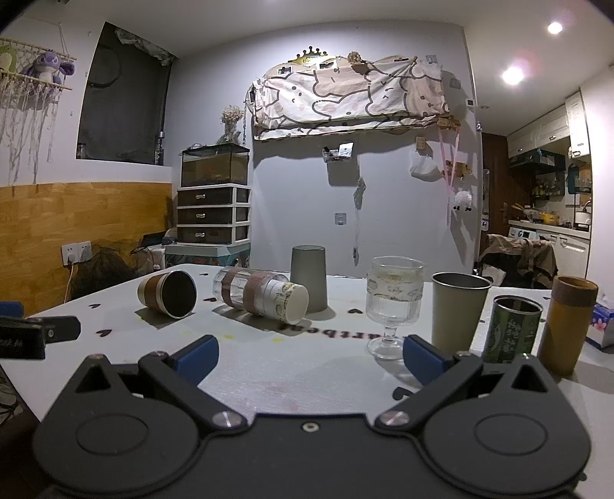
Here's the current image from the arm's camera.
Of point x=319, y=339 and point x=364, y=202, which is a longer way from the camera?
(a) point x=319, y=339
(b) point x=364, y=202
(b) point x=364, y=202
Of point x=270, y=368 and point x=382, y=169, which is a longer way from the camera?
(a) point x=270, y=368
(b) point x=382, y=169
(b) point x=382, y=169
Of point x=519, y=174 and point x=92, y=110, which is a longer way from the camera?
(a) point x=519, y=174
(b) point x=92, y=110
(a) point x=519, y=174
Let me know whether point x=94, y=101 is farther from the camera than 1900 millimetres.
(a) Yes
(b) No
(b) No
